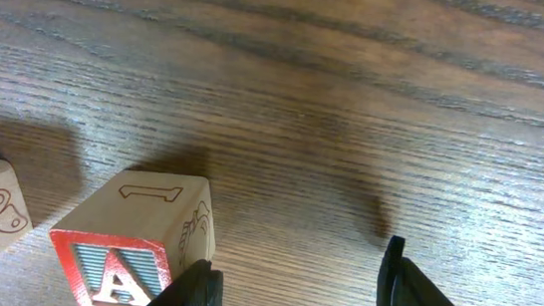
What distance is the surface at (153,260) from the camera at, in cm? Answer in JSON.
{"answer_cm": 8.1}
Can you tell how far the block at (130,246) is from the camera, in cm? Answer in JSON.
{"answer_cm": 8.0}
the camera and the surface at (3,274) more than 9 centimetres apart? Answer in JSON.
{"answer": true}
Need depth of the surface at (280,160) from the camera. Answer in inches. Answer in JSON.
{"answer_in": 3.7}
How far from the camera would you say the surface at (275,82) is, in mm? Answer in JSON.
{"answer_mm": 85}
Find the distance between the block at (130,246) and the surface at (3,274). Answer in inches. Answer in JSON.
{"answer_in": 4.1}
